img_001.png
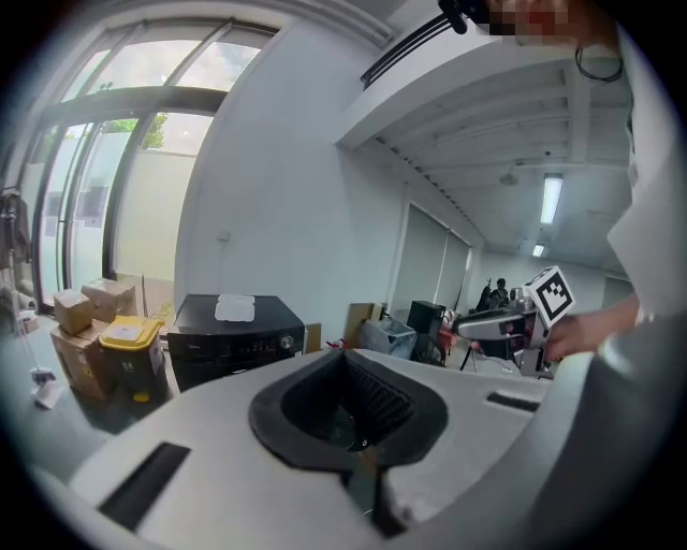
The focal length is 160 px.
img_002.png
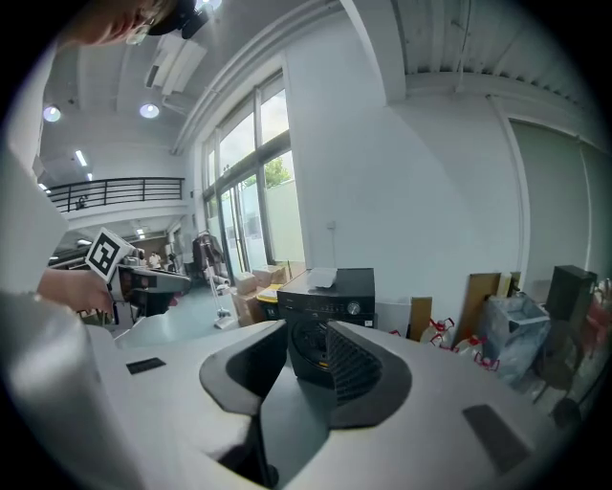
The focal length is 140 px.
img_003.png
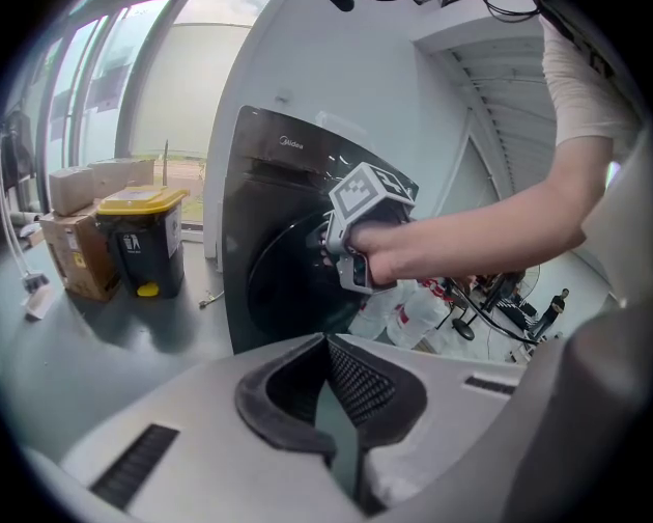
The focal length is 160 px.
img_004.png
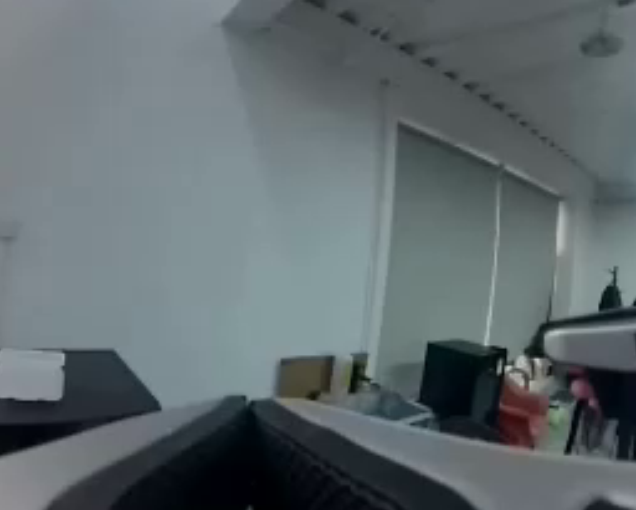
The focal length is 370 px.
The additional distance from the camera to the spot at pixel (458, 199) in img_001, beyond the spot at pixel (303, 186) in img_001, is 1.18 meters.
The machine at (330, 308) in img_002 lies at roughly 0.75 meters from the camera.
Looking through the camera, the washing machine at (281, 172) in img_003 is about 0.27 meters away.
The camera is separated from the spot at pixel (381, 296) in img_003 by 0.77 meters.
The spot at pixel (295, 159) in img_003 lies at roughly 0.27 meters from the camera.
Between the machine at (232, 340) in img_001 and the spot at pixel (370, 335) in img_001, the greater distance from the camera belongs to the spot at pixel (370, 335) in img_001.
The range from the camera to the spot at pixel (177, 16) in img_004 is 1.55 meters.
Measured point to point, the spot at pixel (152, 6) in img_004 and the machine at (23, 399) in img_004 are 1.75 meters apart.
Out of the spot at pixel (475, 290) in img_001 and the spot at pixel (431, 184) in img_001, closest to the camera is the spot at pixel (431, 184) in img_001.
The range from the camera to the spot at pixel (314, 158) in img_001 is 1.40 meters.
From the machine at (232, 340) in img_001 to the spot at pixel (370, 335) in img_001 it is 1.59 meters.
